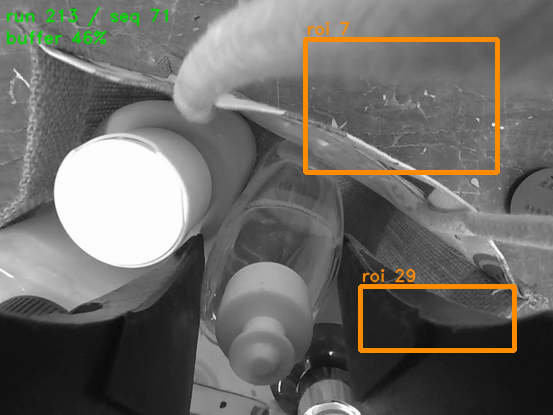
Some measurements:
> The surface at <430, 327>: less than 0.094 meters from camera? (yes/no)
yes
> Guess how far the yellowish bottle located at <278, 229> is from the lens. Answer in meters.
0.132 meters
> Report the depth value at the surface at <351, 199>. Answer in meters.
0.271 meters
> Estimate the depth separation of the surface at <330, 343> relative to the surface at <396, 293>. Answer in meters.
0.073 meters
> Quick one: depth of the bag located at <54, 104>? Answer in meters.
0.114 meters
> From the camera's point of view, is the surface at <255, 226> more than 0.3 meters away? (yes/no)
no
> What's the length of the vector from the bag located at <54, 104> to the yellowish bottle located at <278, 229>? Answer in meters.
0.090 meters
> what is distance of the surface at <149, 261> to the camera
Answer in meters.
0.119 meters
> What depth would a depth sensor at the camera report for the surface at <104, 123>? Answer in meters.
0.138 meters
